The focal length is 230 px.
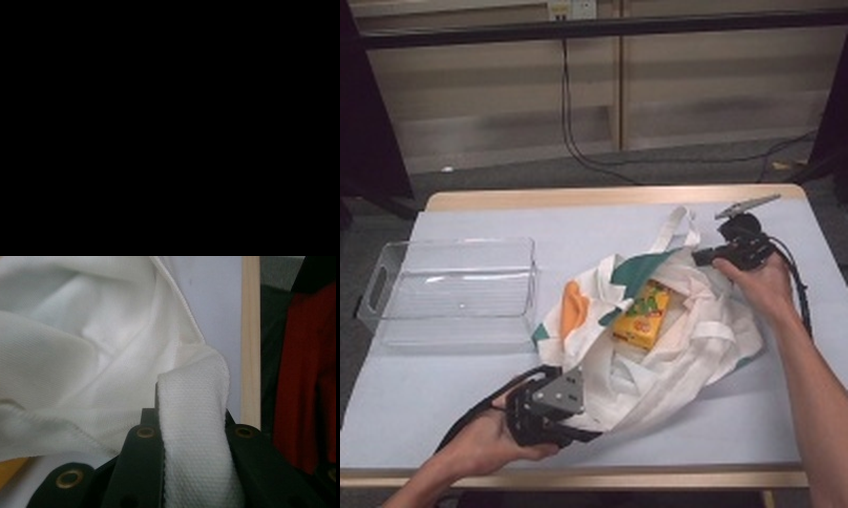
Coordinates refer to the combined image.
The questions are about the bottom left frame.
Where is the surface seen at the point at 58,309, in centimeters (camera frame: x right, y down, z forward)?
(-7.5, -4.9, 15.3)

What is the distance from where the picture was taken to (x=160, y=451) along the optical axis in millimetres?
67

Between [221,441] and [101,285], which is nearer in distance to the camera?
[221,441]

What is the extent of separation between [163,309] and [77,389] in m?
0.079

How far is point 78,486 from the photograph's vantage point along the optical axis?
0.184 feet

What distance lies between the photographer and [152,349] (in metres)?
0.148

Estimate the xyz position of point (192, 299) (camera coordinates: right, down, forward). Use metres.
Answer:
(0.017, -0.058, 0.161)

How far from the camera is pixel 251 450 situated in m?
0.068

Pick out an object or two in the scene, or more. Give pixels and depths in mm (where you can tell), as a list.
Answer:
- white woven strap (196, 457): 69 mm
- red garment (332, 376)

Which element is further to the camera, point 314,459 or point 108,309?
point 314,459

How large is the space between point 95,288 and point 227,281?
9.6 centimetres

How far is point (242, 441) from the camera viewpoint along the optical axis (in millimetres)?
73

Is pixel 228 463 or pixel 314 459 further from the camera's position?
pixel 314 459

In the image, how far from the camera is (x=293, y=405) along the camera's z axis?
215mm

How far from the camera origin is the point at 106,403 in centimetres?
12.5

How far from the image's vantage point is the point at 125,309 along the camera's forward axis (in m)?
0.162

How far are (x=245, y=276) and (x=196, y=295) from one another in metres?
0.043

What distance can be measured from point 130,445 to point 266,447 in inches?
1.62
